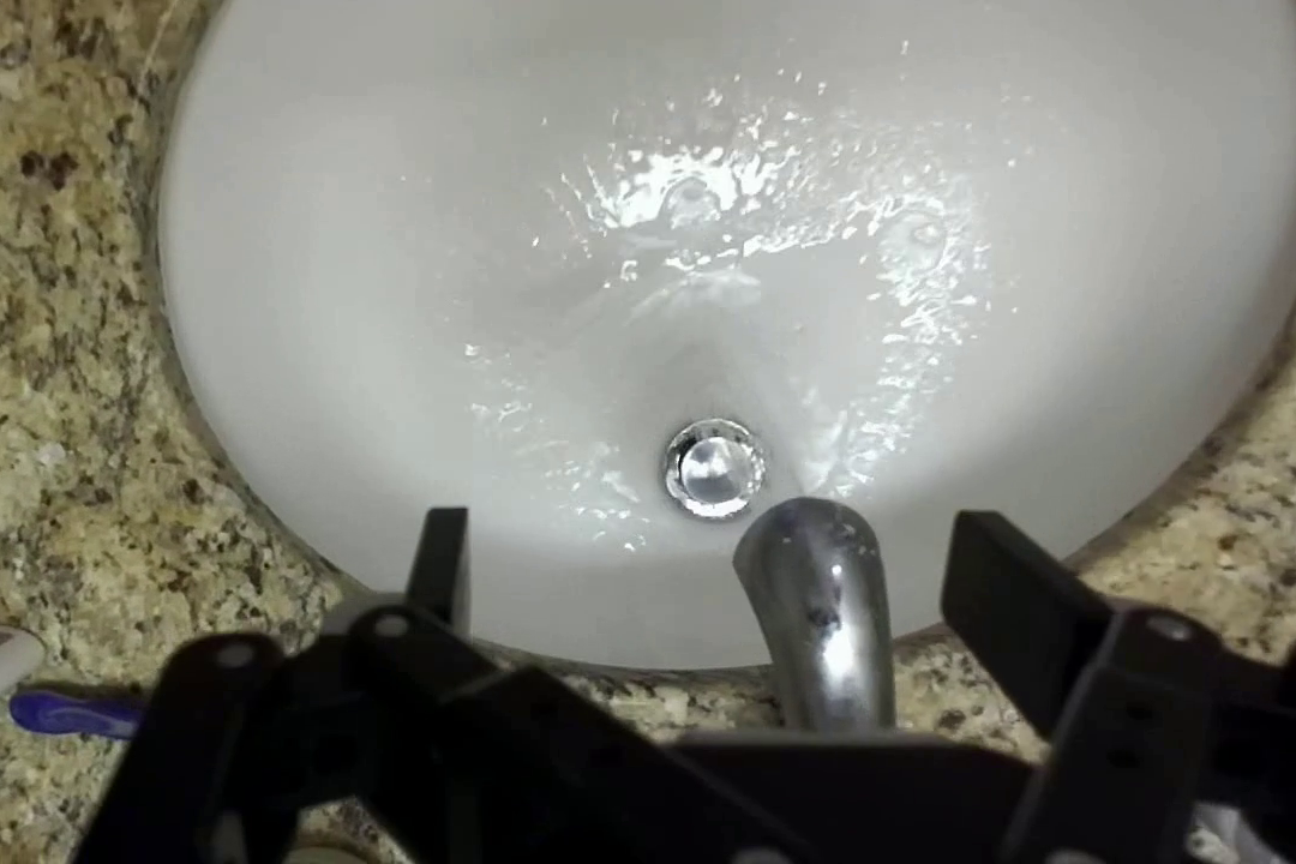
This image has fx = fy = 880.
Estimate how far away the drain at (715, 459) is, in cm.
32.6
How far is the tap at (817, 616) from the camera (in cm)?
24.1
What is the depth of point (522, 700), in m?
0.094
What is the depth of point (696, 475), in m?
0.323
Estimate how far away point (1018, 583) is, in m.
0.136
